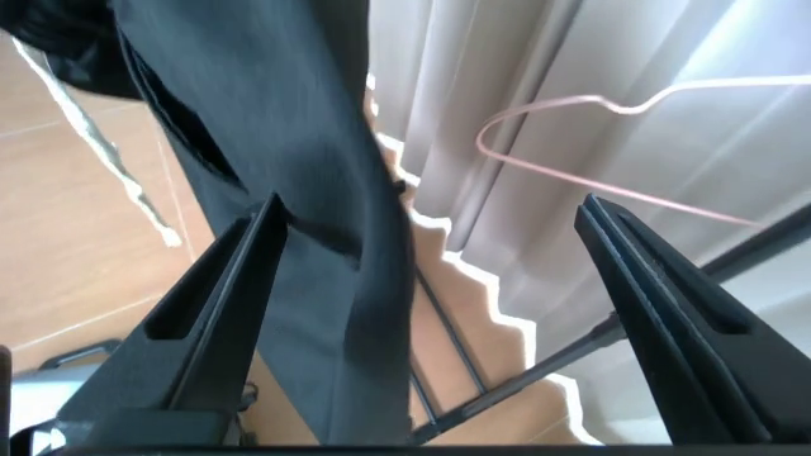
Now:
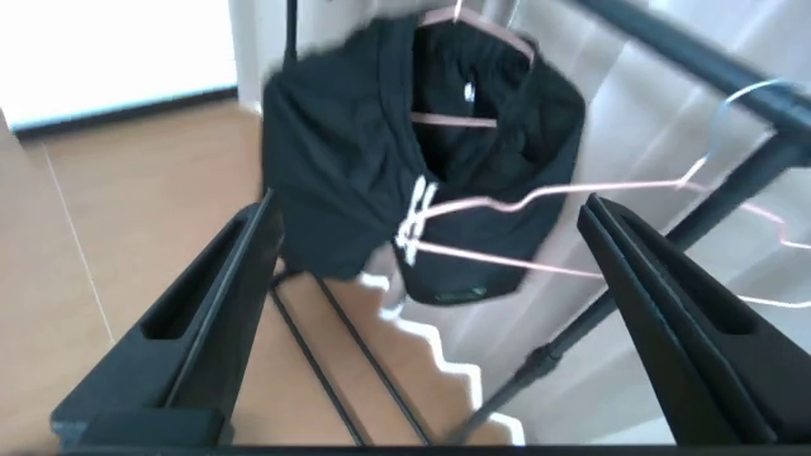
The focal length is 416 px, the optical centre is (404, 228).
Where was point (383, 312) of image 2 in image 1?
[444, 253]
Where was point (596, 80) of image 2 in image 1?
out of view
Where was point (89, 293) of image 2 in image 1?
[168, 207]
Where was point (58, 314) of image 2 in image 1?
[142, 225]
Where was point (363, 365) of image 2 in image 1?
[418, 303]
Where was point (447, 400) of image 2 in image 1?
[501, 350]
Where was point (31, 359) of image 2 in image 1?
[119, 262]
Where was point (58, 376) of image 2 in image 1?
[141, 280]
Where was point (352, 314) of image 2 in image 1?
[412, 252]
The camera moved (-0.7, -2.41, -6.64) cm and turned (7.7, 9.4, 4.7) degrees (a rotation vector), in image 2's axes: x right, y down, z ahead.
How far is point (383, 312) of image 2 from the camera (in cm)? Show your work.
Match in image 1: (444, 253)
Lens distortion: small
Without the rotation = (444, 253) rotated by (-7.7, -9.4, -4.7) degrees = (380, 309)
Shift in x = 380 - 383 = -3 px, too small to triangulate
Depth by eye ≈ 144.6 cm
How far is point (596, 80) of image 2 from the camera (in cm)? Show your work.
Match in image 1: out of view, so can't triangulate
Depth by eye ≈ 62.9 cm
